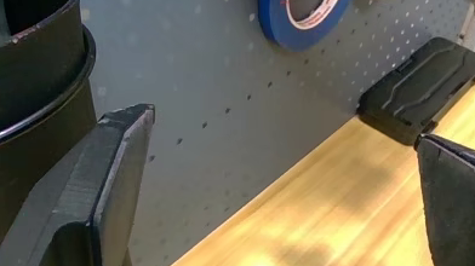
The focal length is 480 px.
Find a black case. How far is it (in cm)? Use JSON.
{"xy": [407, 103], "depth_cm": 52.3}
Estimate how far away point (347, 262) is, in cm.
41.7
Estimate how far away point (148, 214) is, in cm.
33.2
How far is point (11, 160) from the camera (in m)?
0.123
